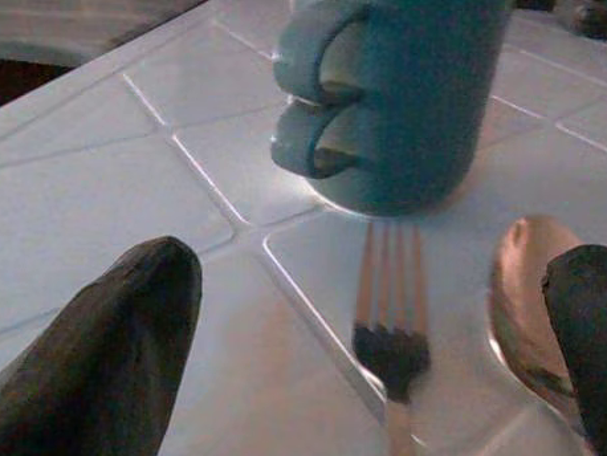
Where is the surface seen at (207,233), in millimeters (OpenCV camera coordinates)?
(-33, 2, 188)

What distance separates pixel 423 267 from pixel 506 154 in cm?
11.6

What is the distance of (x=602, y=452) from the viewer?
0.078 metres

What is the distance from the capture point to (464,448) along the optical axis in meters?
0.118

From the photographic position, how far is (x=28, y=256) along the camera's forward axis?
0.174 metres

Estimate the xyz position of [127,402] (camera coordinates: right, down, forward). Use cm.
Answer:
(-2.2, 2.2, 7.0)

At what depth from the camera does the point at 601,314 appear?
0.078 metres

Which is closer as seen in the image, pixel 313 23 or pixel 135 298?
pixel 135 298

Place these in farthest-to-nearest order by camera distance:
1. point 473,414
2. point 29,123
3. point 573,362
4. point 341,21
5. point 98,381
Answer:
point 29,123
point 341,21
point 473,414
point 573,362
point 98,381

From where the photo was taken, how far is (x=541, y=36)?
46.7 cm

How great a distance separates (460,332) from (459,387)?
2.0 cm

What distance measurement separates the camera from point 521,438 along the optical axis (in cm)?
12.0

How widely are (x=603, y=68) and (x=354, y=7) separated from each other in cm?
32.0

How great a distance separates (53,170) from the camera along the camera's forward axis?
22.2 centimetres

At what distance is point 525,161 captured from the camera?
0.255 meters

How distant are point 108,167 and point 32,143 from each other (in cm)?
4.5

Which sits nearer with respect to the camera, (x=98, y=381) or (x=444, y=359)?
(x=98, y=381)

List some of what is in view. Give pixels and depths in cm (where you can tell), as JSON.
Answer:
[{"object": "spoon", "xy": [536, 312]}, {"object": "fork", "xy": [388, 377], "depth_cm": 13.4}, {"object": "white table", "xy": [69, 229], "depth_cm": 18.7}, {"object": "blue mug", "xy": [394, 73], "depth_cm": 17.2}]
